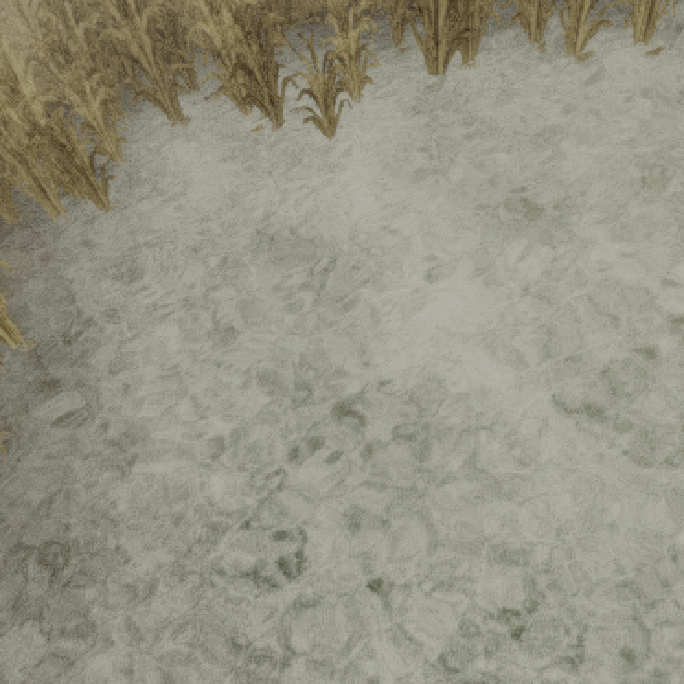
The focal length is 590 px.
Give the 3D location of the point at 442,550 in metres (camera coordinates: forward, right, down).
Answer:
(4.03, 0.70, 1.48)

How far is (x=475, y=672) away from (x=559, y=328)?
2853mm

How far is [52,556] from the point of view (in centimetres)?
437

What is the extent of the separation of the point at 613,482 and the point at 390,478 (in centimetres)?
159

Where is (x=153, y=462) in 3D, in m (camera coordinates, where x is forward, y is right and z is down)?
(4.79, -1.57, 1.02)

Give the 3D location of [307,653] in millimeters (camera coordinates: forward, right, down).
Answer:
(3703, -227, 2064)

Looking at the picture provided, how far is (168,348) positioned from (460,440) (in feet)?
9.39

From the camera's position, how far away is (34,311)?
616 centimetres

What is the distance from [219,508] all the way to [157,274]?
9.37ft

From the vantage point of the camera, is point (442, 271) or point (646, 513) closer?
point (646, 513)

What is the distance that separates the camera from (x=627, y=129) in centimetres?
640

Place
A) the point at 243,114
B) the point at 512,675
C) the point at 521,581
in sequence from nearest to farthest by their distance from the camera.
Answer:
the point at 512,675
the point at 521,581
the point at 243,114

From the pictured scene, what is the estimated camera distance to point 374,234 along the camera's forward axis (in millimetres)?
6127

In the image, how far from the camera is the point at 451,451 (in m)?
4.51

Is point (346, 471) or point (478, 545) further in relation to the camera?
point (346, 471)

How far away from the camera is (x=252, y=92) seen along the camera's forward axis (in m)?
7.14

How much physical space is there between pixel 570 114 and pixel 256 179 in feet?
11.6

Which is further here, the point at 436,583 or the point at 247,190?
the point at 247,190

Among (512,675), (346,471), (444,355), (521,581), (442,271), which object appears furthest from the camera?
(442,271)

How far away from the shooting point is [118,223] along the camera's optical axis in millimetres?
6884

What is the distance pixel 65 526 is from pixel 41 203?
404 centimetres

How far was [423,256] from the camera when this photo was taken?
582 centimetres

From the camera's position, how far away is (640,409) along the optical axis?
14.8 feet
